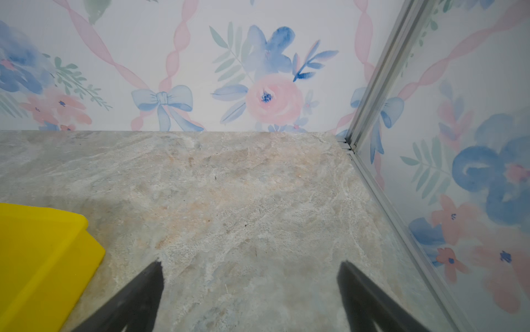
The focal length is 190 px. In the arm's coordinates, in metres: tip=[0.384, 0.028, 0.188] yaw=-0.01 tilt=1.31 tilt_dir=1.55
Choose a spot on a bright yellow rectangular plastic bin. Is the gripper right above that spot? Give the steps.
Bright yellow rectangular plastic bin: at (52, 255)
Spot straight below the gripper: below the image
Offset right in the image ~ -0.205 m
Offset up in the image ~ 0.050 m
Image right, in the arm's axes = (cos(yaw), sin(yaw)) = (cos(-0.01), sin(-0.01)) = (1.000, -0.010)
Image up, in the arm's axes = (-sin(yaw), cos(yaw)) = (0.010, 1.000)
Move = offset right * image right + offset up * image up = -0.205 * (1.000, -0.010) + 0.050 * (0.010, 1.000) = (-0.204, 0.052) m
New position = tip + move = (0.384, 0.028) + (-0.204, 0.052) = (0.180, 0.080) m
Distance to move = sqrt((-0.204)**2 + 0.052**2) = 0.211 m
Lined up (within 0.02 m)? 0.211 >= 0.02, so no
